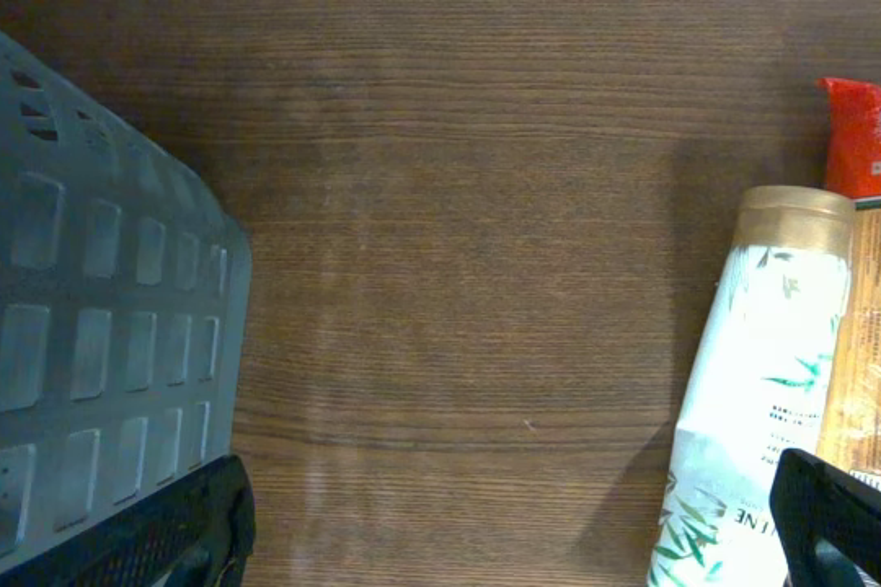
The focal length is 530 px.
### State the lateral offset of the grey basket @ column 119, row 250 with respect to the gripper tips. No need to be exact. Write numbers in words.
One hundred twenty-six millimetres to the left.

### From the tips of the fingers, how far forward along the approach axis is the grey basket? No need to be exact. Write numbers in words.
Eighty-six millimetres.

